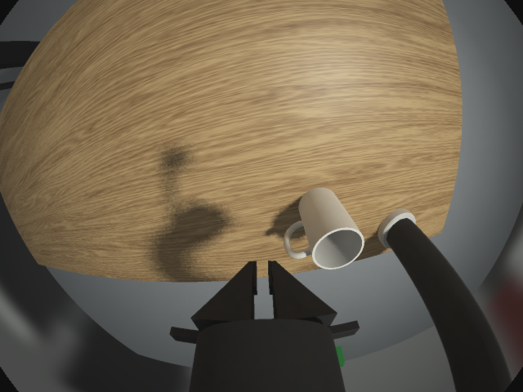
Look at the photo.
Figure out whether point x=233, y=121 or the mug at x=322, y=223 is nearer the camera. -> The mug at x=322, y=223.
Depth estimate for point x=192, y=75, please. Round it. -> 23 cm.
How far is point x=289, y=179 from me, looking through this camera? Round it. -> 30 cm.
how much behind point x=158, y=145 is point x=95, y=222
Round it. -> 8 cm.
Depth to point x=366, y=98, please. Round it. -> 24 cm.
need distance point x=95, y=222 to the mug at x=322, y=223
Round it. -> 50 cm.
